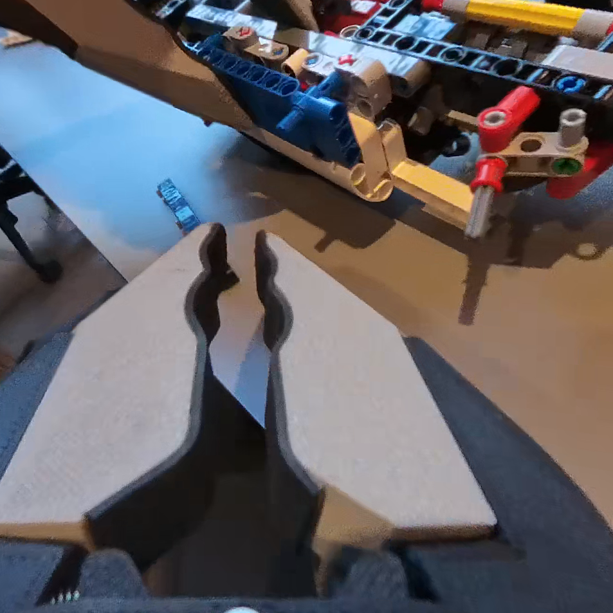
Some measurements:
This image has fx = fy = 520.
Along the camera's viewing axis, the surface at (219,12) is 194 millimeters out.
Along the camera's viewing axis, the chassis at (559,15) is 145 millimeters out.
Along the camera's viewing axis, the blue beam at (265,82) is 163 millimeters out.
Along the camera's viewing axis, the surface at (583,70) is 132 millimeters out.
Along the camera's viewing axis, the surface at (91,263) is 1418 millimeters out.
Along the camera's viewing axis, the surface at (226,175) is 256 millimeters out.
